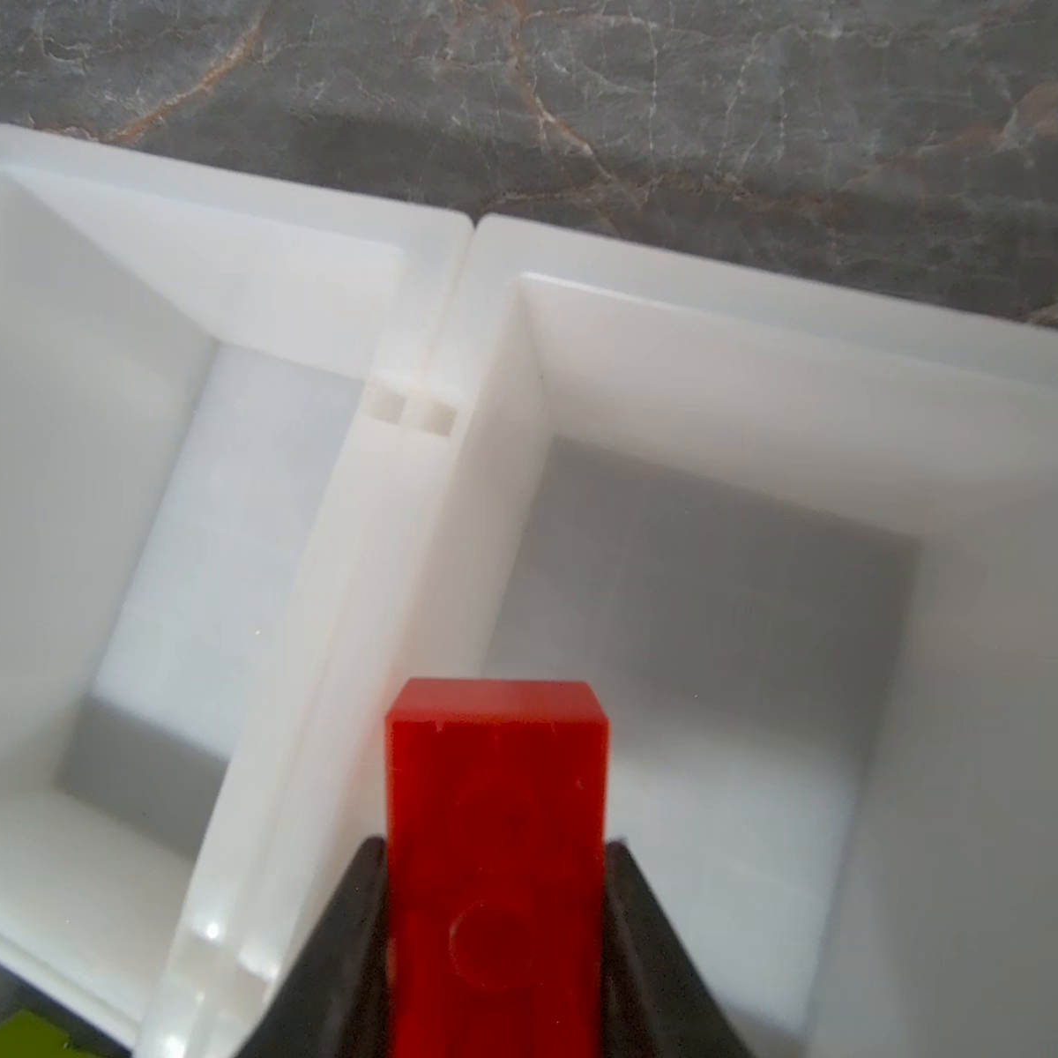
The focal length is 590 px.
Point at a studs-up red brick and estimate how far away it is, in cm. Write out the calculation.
Location: (497, 747)
Edges: (388, 868), (603, 868)
Size in the image = 603 - 388 = 215 px
Actual size ~ 2.8 cm
Depth = focal length * actual size / size in the image = 590 * 2.8 / 215 = 7.7 cm
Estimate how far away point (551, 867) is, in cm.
7.7
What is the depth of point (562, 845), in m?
0.077
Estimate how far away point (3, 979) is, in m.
0.181
